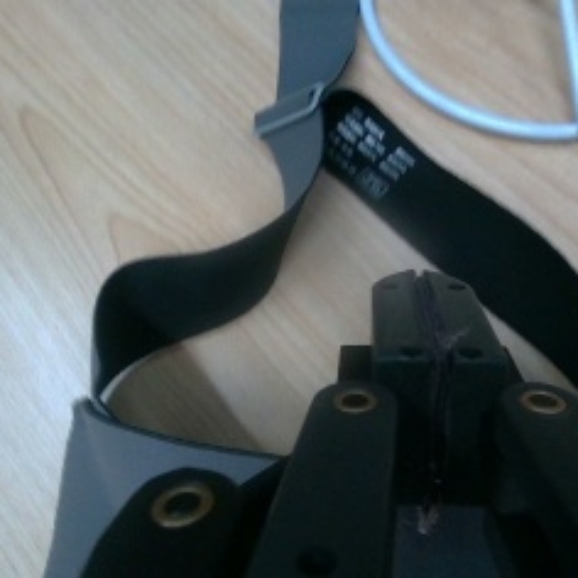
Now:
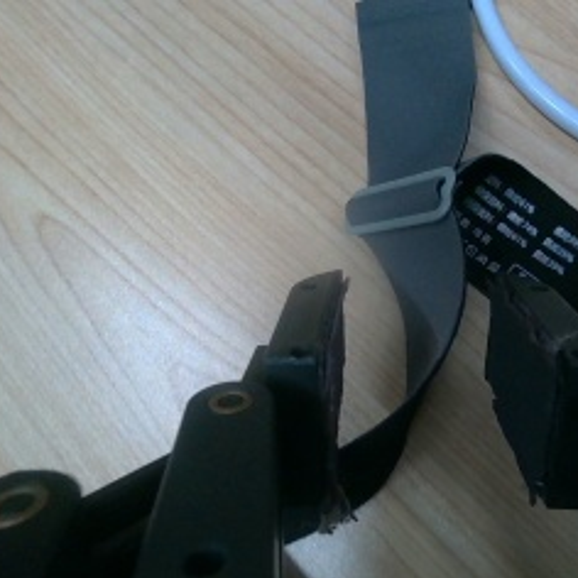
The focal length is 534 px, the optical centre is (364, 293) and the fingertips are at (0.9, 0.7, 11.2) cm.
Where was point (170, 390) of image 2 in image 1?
[108, 233]
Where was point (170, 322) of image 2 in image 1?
[115, 188]
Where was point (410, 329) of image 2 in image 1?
[287, 192]
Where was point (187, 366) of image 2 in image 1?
[124, 216]
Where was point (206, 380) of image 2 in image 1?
[137, 228]
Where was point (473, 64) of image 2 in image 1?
[356, 46]
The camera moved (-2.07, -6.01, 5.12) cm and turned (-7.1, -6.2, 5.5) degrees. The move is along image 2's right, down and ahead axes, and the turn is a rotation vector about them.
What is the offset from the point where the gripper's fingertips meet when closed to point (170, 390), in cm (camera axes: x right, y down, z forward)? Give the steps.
In image 1: (108, 233)
Lens distortion: small
Corrected for the turn = (108, 233) rotated by (7.1, 6.2, -5.5) degrees = (164, 191)
Disparity in y = 191 - 390 = -199 px
Pixels from centre = 191 - 293 = -102 px
Depth = (focal length * move down - pixels from centre * move ahead) / disparity = (534 * (-6.01) - (-102) * 5.12) / (-199) = (-3209.34 - (-522.24)) / (-199) = -2687.1 / (-199) = 13.5 cm
Right of the camera = (x - centre x) * depth / focal length = (170 - 364) * 13.5 / 534 = -4.9 cm
Down from the camera = (y - centre y) * depth / focal length = (390 - 293) * 13.5 / 534 = 2.5 cm
From the fingertips = (right, down, depth) - fingertips = (-4.9, 2.5, 13.5) - (0.9, 0.7, 11.2) = (-5.8, 1.8, 2.3) cm
Between the fingers? no
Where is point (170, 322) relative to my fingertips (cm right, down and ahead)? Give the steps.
In image 1: (115, 188)
Lens distortion: small
Corrected for the turn = (115, 188) rotated by (7.1, 6.2, -5.5) degrees = (164, 145)
Disparity in y = 145 - 322 = -177 px
Pixels from centre = 145 - 293 = -148 px
Depth = (focal length * move down - pixels from centre * move ahead) / disparity = (534 * (-6.01) - (-148) * 5.12) / (-177) = (-3209.34 - (-757.76)) / (-177) = -2451.58 / (-177) = 13.9 cm
Right of the camera = (x - centre x) * depth / focal length = (170 - 364) * 13.9 / 534 = -5.0 cm
Down from the camera = (y - centre y) * depth / focal length = (322 - 293) * 13.9 / 534 = 0.8 cm
From the fingertips = (right, down, depth) - fingertips = (-5.0, 0.8, 13.9) - (0.9, 0.7, 11.2) = (-5.9, 0.1, 2.7) cm
Between the fingers? no
